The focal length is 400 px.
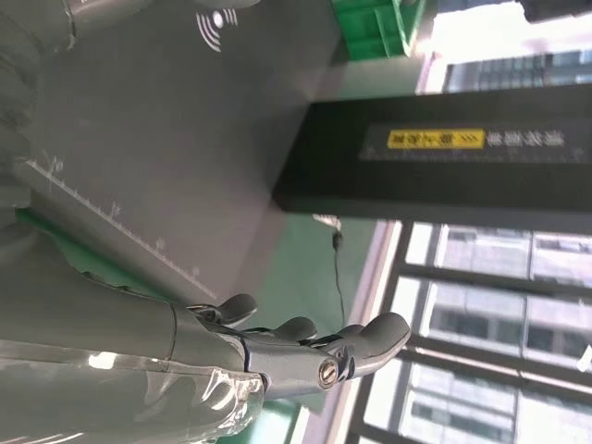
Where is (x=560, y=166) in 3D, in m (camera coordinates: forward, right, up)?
(0.316, 0.213, 0.045)

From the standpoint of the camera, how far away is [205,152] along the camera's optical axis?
13.79 inches

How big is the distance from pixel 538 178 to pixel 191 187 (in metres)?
0.286

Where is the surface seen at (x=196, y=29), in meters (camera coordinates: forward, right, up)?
(0.331, -0.082, 0.160)

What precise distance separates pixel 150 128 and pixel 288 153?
19.6 centimetres

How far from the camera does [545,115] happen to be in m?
0.343

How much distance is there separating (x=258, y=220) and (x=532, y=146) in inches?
10.39

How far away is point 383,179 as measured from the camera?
0.385 metres

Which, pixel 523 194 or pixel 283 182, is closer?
pixel 523 194

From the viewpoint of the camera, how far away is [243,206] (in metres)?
0.399

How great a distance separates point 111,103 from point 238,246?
0.177 m

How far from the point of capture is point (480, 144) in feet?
1.172

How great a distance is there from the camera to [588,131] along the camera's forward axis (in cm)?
31.9

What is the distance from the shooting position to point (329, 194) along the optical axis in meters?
0.405

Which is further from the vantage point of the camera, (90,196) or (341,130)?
(341,130)

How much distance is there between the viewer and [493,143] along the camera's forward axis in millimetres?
352

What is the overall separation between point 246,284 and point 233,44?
0.768 ft

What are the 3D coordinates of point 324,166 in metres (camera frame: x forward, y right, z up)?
(0.430, 0.031, 0.060)

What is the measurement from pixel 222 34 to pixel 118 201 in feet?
0.600

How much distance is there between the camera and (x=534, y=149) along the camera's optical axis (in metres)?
0.332
